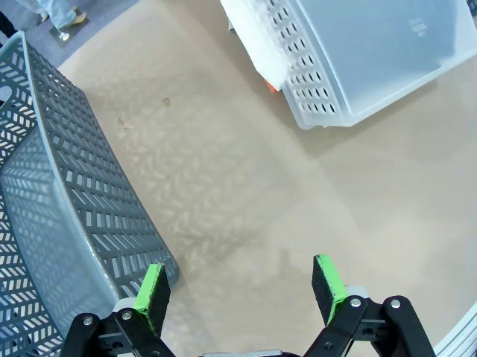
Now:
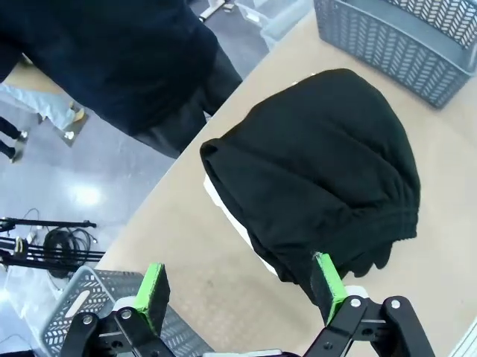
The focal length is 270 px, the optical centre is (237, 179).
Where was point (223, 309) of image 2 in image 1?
[174, 140]
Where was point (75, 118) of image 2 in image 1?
[75, 20]
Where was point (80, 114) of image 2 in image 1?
[81, 18]
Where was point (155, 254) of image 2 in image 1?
[108, 68]
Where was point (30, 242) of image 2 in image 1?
out of view
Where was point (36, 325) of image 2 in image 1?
out of view
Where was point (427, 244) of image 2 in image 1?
[462, 127]
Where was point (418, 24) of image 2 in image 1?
out of view
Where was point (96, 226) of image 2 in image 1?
hidden
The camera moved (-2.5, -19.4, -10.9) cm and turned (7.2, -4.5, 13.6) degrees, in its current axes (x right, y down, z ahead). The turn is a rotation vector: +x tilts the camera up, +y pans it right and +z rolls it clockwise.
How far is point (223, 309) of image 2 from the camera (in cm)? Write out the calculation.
Same point in image 1: (174, 140)
Lens distortion: too large to triangulate
Estimated depth ~ 38.7 cm
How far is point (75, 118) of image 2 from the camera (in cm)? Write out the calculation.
Same point in image 1: (75, 20)
Lens distortion: too large to triangulate
Estimated depth ~ 178.8 cm
